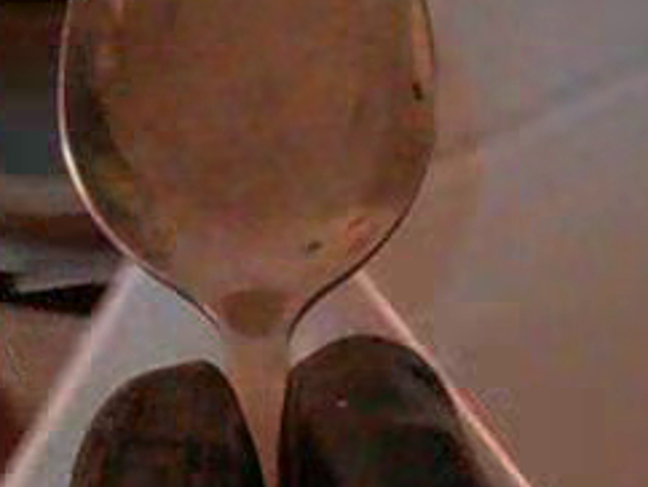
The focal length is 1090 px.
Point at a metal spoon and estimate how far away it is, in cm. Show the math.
Pixel: (247, 105)
Edges: (65, 149), (432, 149)
Apparent size = 432 - 65 = 367 px
Physical size ≈ 4.1 cm
Depth = focal length · physical size / apparent size = 1090 · 4.1 / 367 = 12.2 cm
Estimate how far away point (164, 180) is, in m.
0.12
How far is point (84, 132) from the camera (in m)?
0.12
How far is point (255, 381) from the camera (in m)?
0.11
